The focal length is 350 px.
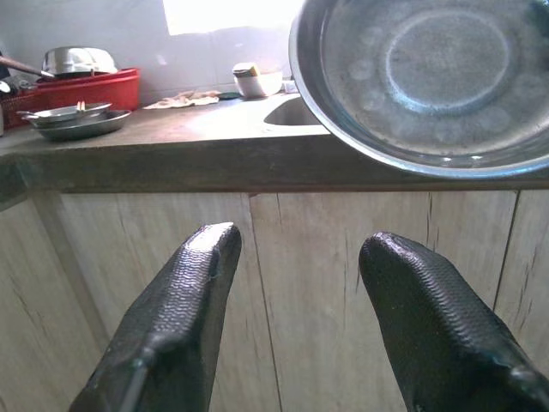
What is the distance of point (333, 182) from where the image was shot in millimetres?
525

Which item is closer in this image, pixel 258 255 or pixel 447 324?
pixel 447 324

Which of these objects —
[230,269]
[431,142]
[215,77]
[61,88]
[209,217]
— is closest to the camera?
[230,269]

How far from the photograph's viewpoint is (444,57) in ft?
0.593

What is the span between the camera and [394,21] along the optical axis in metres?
0.199

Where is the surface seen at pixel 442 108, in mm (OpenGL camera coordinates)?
(83, 51, -179)

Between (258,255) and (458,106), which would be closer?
(458,106)

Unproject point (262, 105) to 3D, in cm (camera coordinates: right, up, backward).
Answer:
(-3.6, 24.1, -82.6)

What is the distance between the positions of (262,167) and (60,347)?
60.5cm

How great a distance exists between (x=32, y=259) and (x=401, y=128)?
0.747 metres

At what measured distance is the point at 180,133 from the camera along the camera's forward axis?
2.032 ft

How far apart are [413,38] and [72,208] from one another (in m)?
0.711

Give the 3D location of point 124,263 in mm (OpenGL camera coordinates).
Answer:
(-326, -119, -746)

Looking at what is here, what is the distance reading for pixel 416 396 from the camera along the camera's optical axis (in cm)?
7.0

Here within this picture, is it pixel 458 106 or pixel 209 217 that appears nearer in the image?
pixel 458 106

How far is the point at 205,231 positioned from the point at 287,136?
429 mm

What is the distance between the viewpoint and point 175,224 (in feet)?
2.153

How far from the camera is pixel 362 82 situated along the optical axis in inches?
7.51

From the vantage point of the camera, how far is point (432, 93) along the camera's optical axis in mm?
180

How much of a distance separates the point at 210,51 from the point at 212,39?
3.3cm

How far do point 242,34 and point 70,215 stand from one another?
663mm

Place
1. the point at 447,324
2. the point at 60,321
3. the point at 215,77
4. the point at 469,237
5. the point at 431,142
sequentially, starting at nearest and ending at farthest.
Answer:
the point at 447,324, the point at 431,142, the point at 469,237, the point at 60,321, the point at 215,77

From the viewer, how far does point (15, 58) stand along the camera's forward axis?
1.196 metres
